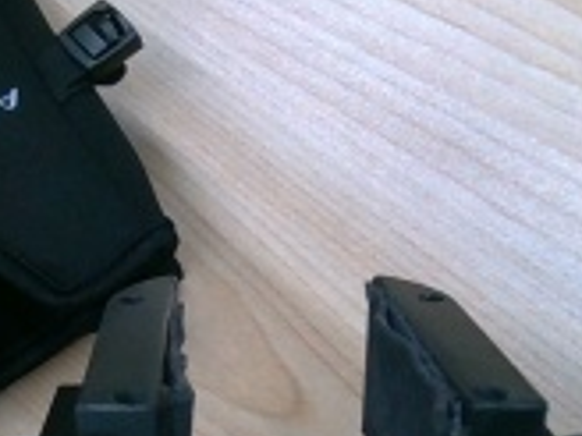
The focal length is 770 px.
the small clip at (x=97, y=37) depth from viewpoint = 155 mm.
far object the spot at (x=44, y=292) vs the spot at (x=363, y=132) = The spot at (x=363, y=132).
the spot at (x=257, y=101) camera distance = 173 mm.
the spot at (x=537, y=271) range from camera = 156 mm.
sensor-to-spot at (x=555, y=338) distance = 151 mm.
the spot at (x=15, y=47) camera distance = 156 mm.
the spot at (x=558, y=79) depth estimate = 169 mm.
